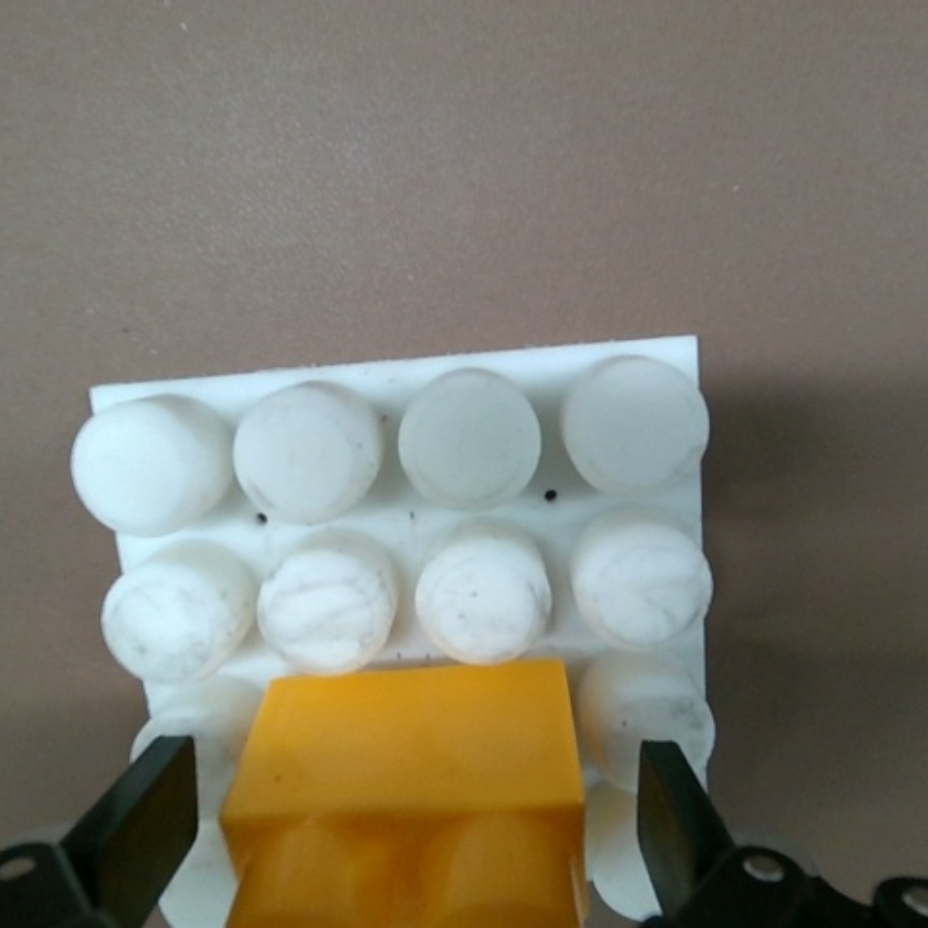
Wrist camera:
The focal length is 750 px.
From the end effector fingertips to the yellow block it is thirty-eight millimetres.
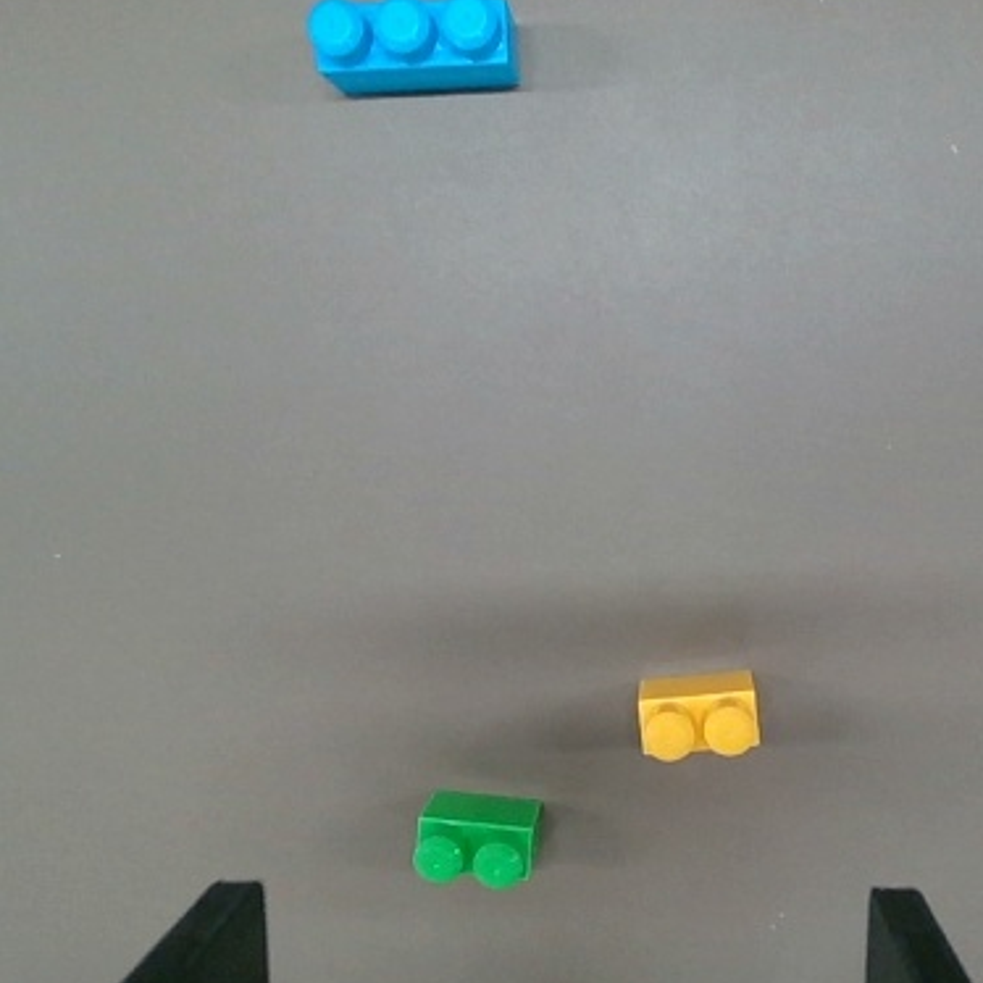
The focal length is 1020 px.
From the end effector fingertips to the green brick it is three hundred eighty-six millimetres.
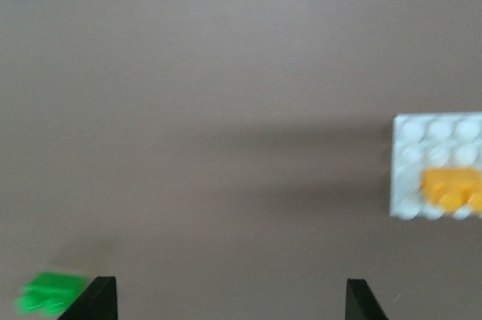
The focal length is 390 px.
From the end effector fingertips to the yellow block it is three hundred fifty-eight millimetres.
